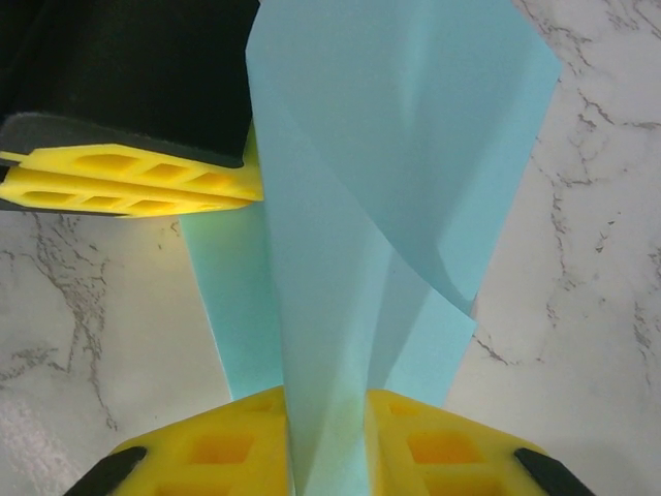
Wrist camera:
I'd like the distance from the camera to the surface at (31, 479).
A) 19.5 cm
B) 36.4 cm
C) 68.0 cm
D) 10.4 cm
D)
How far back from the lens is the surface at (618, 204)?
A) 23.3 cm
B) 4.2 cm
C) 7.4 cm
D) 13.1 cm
D)
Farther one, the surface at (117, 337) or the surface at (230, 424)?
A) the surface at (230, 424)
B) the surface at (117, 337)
B)
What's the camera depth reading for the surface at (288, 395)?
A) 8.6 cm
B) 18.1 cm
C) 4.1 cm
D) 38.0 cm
A)
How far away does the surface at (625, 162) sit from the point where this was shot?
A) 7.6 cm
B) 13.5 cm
B)
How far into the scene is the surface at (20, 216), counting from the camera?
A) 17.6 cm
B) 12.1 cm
B)
